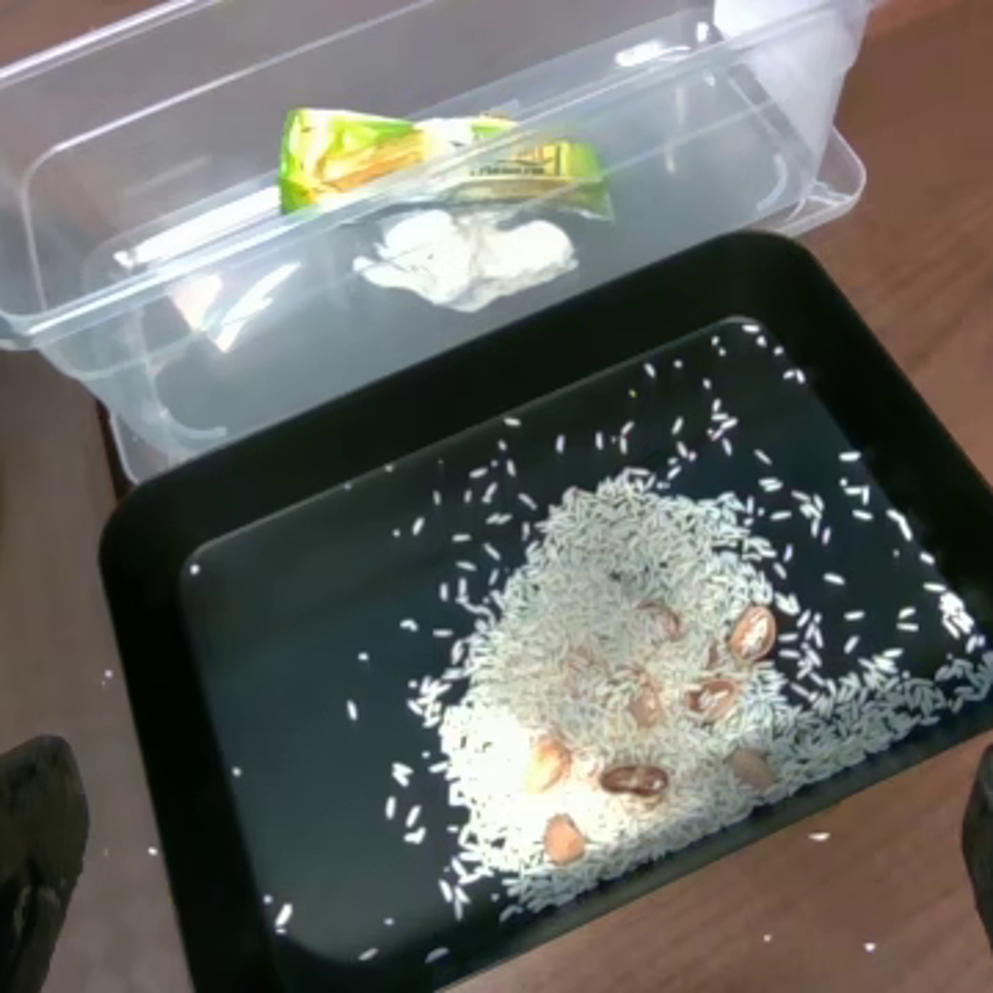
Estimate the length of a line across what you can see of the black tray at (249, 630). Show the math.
True size ≈ 27.1 cm
Opposite edges: (152, 795), (955, 449)
Size in pixels = sqrt((955 - 152)^2 + (795 - 449)^2) = 874 px
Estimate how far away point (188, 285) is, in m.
0.28
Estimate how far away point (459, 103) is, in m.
0.41
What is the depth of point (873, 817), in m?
0.27
